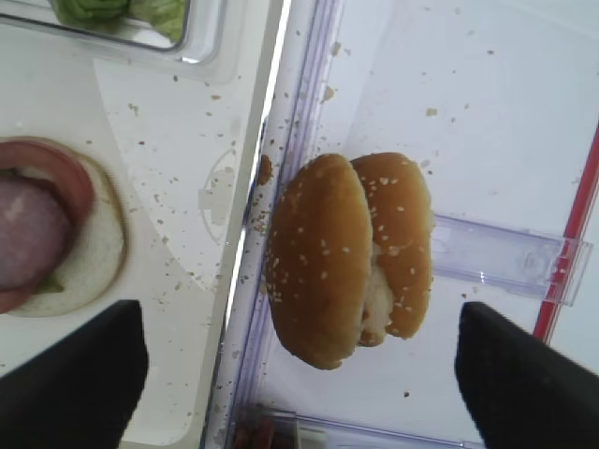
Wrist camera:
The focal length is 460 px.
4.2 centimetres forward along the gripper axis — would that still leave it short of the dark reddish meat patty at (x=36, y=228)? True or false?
true

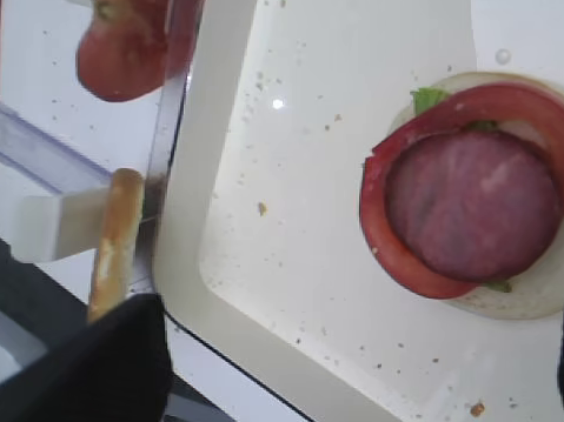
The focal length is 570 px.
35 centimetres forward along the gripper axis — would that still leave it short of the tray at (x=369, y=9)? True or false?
false

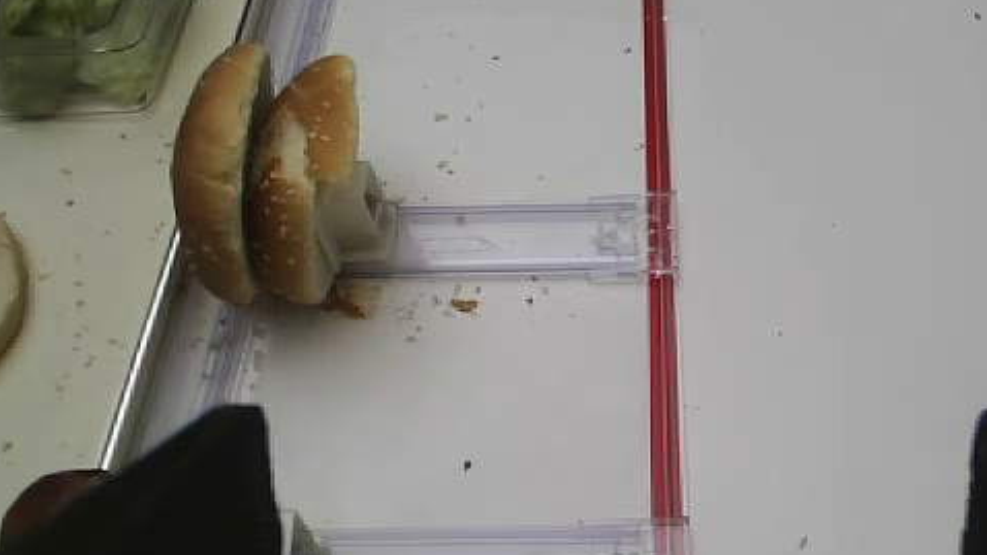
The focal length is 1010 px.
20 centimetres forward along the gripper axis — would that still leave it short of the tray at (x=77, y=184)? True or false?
true

